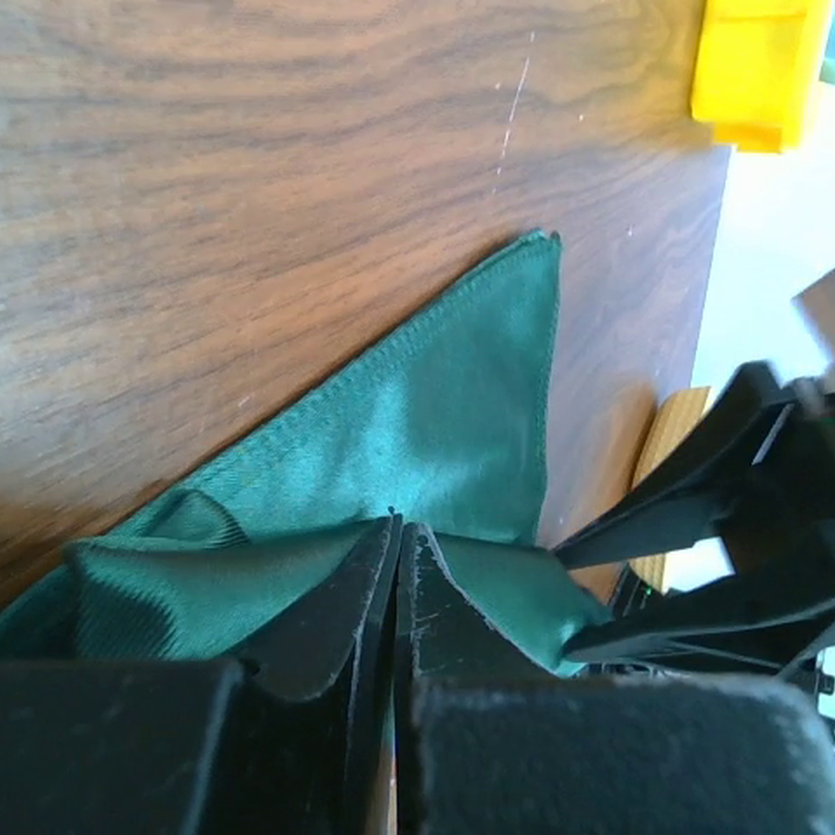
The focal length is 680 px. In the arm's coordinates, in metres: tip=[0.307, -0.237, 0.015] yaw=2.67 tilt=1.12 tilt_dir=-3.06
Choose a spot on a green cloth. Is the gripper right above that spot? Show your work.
Green cloth: at (425, 430)
Spot straight below the gripper: (363, 523)
Gap right in the image ≈ 0.025 m
Gap up in the image ≈ 0.014 m
Image right, in the arm's axes = (cos(yaw), sin(yaw)) = (cos(2.67), sin(2.67)) = (-0.891, 0.454)
Image up, in the arm's axes = (-sin(yaw), cos(yaw)) = (-0.454, -0.891)
Move = gap right · image right + gap up · image up = 0.025 · (-0.891, 0.454) + 0.014 · (-0.454, -0.891) = (-0.029, -0.001) m
Goal = tip + move = (0.307, -0.237) + (-0.029, -0.001) = (0.278, -0.238) m
Length of the move = √((-0.029)² + (-0.001)²) = 0.029 m
Lined up (within 0.02 m)? 0.029 ≥ 0.02, so no
